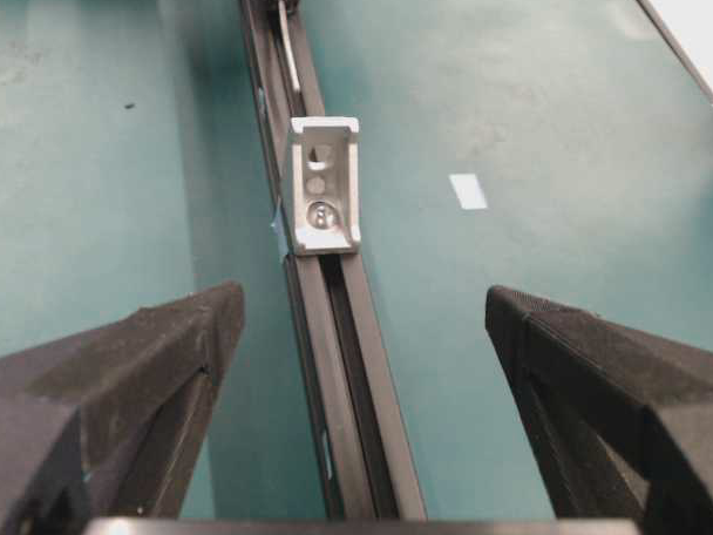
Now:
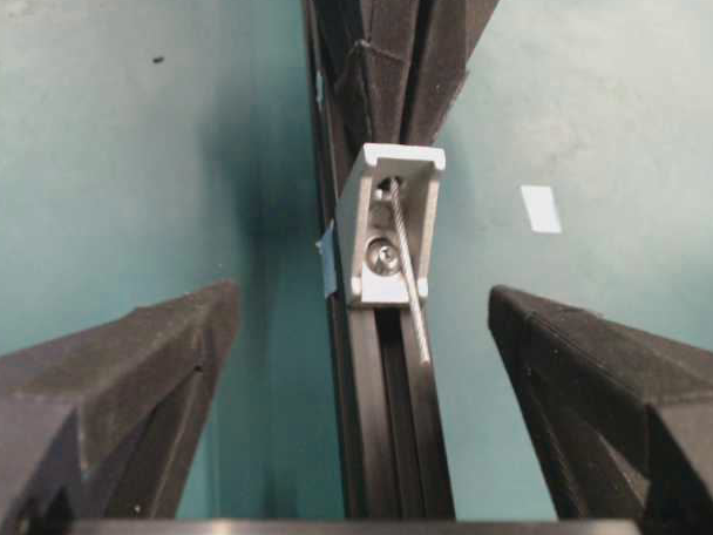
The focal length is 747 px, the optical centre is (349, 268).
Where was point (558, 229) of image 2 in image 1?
[485, 206]
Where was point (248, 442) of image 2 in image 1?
[228, 392]
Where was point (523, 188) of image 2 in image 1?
[451, 176]
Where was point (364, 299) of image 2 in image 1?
[308, 247]
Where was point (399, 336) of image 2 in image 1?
[342, 280]
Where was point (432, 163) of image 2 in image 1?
[347, 128]
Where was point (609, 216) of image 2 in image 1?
[528, 191]
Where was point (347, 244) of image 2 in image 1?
[290, 207]
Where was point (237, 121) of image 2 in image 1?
[200, 146]
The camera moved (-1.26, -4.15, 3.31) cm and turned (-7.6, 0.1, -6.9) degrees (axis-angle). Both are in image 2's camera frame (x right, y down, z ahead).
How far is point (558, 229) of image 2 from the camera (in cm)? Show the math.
Match in image 1: (485, 206)
Lens distortion: small
With the camera's turn undone = (485, 206) rotated by (7.6, -0.1, 6.9) degrees = (499, 122)
Shift in y = 122 - 229 = -107 px
Pixels from centre = 122 - 268 = -146 px
Depth = (focal length · move down - pixels from centre · move ahead) / shift = (747 · (-4.15) - (-146) · 3.31) / (-107) = (-3100.05 - (-483.26)) / (-107) = -2616.79 / (-107) = 24.5 cm
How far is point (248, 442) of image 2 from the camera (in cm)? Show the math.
Match in image 1: (228, 392)
Lens distortion: small
With the camera's turn undone = (228, 392) rotated by (7.6, -0.1, 6.9) degrees = (220, 277)
Shift in y = 277 - 442 = -165 px
Pixels from centre = 277 - 268 = 9 px
Depth = (focal length · move down - pixels from centre · move ahead) / shift = (747 · (-4.15) - 9 · 3.31) / (-165) = (-3100.05 - 29.79) / (-165) = -3129.84 / (-165) = 19.0 cm
